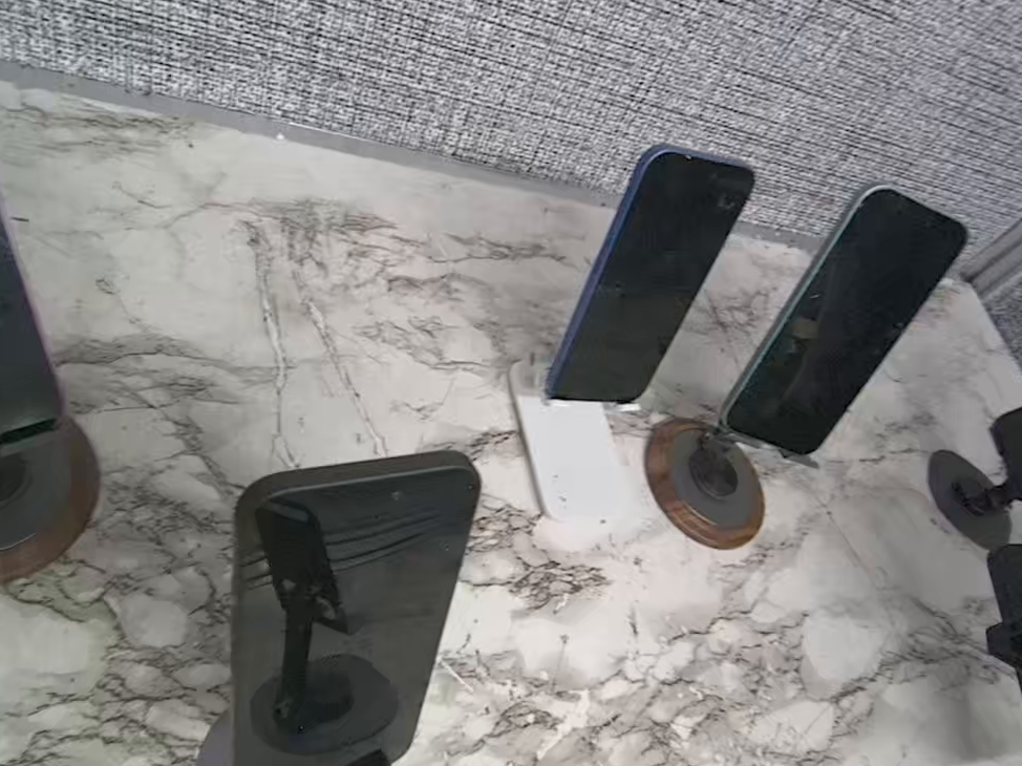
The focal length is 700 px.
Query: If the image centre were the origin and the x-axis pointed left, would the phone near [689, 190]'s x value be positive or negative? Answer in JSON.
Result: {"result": "negative"}
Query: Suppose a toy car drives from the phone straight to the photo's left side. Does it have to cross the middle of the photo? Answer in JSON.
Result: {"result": "yes"}
